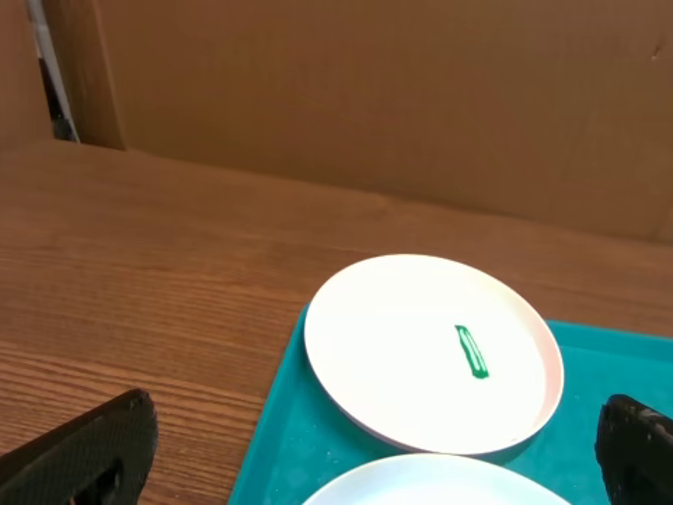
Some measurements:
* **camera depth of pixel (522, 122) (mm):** 536
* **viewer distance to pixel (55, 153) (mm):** 635
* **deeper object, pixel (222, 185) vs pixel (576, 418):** pixel (222, 185)
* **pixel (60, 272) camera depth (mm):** 409
